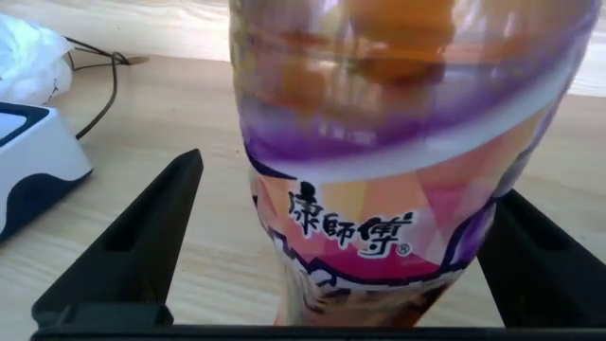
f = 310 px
In camera coordinates, the surface at [233, 153] has a depth of 31.5 cm.
In camera coordinates, the surface at [22, 215] has a depth of 22.7 cm.
In camera coordinates, the surface at [50, 243] has a depth of 22.4 cm.
In camera coordinates, the surface at [577, 197] has a depth of 26.5 cm.
